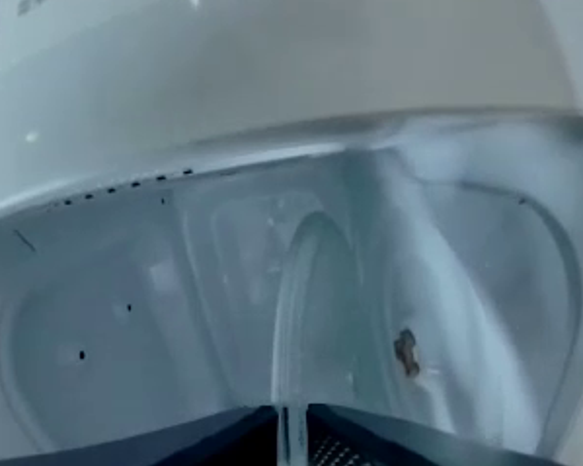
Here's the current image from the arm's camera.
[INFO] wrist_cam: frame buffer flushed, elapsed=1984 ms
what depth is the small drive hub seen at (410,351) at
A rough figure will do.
around 0.18 metres

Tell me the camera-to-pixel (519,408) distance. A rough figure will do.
around 0.08 metres

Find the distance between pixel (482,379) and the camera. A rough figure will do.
around 0.11 metres

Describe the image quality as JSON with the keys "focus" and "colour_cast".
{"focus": "soft", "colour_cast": "cool blue-grey"}

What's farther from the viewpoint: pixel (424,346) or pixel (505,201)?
pixel (424,346)

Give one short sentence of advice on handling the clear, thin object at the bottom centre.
Hold it firmly but gently, and avoid knocking it against the walls.

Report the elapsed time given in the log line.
1984 ms

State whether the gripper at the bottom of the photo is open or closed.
Nearly closed

